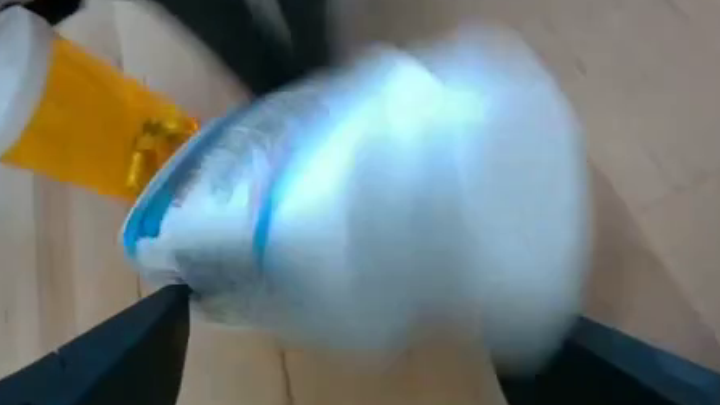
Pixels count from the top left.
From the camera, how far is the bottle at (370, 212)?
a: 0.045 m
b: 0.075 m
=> b
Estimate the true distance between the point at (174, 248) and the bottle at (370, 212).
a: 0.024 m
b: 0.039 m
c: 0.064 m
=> b
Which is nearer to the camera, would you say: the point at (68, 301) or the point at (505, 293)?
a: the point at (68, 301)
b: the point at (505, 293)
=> b
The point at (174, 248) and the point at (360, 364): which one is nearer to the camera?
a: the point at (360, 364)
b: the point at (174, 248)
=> b
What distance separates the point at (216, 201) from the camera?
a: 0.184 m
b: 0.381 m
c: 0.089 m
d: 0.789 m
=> c
